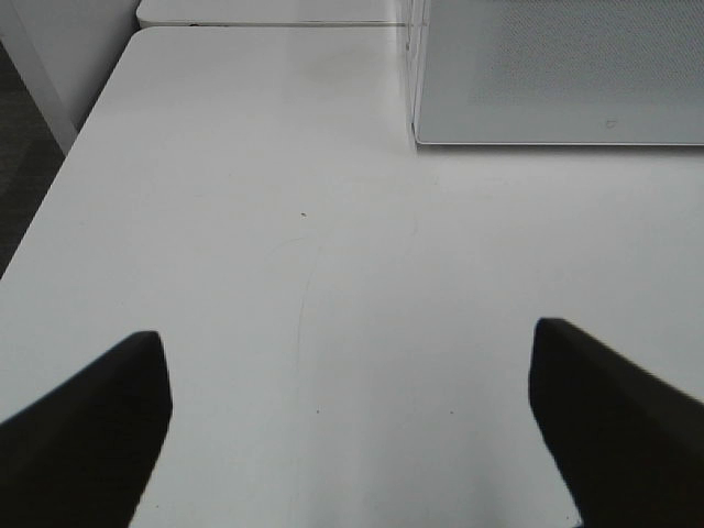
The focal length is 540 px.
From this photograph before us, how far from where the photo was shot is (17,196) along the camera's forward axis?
1616mm

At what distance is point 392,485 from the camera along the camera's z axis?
33.9 centimetres

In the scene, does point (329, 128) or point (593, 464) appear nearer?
point (593, 464)

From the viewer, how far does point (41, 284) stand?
1.473 feet

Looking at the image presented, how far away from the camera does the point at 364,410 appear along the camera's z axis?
1.217ft

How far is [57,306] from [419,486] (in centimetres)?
30.8

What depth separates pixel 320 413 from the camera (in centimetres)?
37.0

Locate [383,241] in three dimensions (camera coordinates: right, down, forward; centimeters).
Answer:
(2.9, 0.1, 47.0)

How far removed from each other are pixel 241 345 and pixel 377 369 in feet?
0.338

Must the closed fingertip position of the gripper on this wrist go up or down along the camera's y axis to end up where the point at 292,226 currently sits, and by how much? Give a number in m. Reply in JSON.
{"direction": "up", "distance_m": 0.044}

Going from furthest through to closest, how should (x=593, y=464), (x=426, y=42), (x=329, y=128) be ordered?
(x=329, y=128) > (x=426, y=42) > (x=593, y=464)

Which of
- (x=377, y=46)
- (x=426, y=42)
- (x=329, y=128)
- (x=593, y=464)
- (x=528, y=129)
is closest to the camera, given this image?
(x=593, y=464)

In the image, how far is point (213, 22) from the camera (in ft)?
2.380

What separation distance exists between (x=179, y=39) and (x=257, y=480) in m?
0.567

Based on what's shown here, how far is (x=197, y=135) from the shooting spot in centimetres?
57.1

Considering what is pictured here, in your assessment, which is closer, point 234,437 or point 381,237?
point 234,437

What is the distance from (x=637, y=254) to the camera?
0.453m

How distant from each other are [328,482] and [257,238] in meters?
0.215

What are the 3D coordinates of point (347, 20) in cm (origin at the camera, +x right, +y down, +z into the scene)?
(-0.4, -29.0, 72.2)

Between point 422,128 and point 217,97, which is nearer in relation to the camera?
point 422,128

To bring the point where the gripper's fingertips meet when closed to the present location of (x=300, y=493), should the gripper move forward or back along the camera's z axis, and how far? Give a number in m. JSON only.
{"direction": "forward", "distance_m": 0.217}

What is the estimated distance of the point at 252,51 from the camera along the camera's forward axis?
2.230 ft

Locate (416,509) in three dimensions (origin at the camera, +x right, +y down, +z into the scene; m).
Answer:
(0.040, 0.163, 0.330)

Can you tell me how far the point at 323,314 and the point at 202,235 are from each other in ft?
0.451

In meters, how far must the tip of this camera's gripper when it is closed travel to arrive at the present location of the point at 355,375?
0.275

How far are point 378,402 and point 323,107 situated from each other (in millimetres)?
346

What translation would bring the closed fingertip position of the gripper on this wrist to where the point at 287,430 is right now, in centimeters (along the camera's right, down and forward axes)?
(-4.1, 9.5, 24.2)
